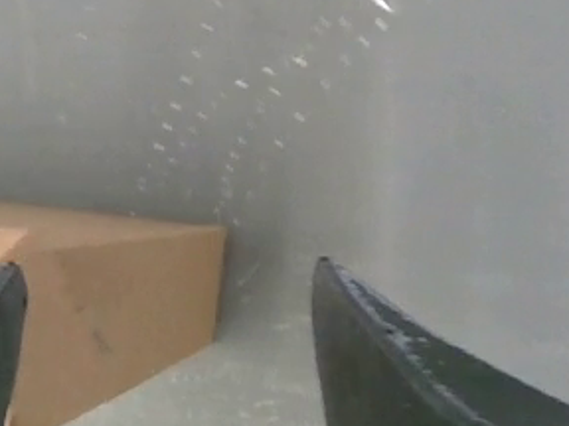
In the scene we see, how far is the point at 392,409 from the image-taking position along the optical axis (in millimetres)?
100

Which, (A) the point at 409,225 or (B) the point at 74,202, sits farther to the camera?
(B) the point at 74,202

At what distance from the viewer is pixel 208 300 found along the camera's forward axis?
14.92 inches

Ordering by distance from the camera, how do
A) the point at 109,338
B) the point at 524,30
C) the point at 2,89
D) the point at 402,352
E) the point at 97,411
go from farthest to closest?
the point at 2,89 → the point at 97,411 → the point at 524,30 → the point at 109,338 → the point at 402,352

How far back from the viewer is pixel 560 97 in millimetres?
371

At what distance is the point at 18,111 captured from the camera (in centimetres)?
43.3

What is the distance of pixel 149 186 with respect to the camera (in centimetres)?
41.1

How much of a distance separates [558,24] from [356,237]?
0.137 m

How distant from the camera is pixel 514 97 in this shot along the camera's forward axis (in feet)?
1.232

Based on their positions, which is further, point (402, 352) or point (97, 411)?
point (97, 411)

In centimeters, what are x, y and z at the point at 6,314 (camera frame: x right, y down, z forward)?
(-4.7, 1.8, 12.9)

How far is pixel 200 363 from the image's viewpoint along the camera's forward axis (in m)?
0.397

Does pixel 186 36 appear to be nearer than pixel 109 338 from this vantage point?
No

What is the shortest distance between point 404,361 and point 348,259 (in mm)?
286

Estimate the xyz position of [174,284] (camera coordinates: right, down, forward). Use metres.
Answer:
(-0.046, 0.030, 0.325)

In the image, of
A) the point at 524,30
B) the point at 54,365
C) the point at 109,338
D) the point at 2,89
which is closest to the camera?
the point at 54,365

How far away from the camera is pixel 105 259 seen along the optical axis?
252 millimetres

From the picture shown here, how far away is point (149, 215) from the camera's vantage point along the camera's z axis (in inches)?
16.12

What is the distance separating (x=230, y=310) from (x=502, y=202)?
5.55 inches

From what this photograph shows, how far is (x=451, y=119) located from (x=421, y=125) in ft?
0.046

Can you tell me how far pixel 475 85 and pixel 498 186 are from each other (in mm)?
49

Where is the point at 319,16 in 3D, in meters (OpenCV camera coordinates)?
(0.017, -0.101, 0.399)

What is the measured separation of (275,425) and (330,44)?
7.56 inches
